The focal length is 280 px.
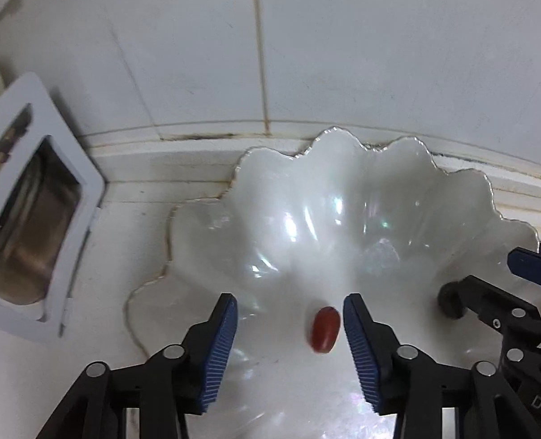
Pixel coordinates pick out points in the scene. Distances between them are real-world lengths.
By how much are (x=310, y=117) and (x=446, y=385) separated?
203 mm

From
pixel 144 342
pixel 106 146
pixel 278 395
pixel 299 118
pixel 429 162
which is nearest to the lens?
pixel 144 342

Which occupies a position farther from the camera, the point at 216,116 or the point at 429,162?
the point at 216,116

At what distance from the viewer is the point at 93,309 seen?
0.206 metres

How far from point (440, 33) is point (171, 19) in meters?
0.181

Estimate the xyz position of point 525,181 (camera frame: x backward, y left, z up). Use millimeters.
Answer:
(-198, -270, 45)

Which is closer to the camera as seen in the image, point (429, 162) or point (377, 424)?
point (377, 424)

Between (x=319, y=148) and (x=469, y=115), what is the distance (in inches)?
5.30

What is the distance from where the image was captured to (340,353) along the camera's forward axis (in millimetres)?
171

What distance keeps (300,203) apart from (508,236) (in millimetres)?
170

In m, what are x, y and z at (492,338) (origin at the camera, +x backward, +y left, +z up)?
(-0.146, -0.170, -0.091)

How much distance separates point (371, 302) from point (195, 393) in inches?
6.16

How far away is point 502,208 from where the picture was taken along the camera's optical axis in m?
0.228

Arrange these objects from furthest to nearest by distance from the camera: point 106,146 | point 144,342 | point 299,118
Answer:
1. point 106,146
2. point 299,118
3. point 144,342

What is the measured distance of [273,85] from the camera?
190mm

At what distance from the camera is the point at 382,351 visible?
0.247ft

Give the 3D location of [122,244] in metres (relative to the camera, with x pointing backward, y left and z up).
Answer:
(-0.239, 0.144, -0.023)

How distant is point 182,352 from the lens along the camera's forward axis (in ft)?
0.253

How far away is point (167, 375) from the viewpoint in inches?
2.63

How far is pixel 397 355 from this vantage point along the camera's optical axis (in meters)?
0.071

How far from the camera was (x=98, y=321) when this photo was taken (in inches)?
7.86

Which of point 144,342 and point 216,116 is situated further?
point 216,116

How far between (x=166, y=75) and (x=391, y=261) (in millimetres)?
232
